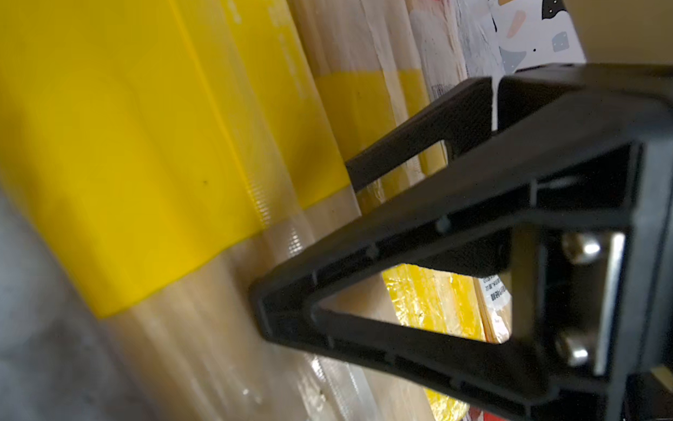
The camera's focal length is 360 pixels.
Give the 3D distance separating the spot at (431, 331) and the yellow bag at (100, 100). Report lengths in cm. 8.3
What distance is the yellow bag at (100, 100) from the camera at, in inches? 3.0
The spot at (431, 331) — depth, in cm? 8.5
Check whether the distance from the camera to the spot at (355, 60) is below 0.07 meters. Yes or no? No
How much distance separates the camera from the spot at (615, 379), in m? 0.064
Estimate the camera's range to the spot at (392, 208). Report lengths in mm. 73
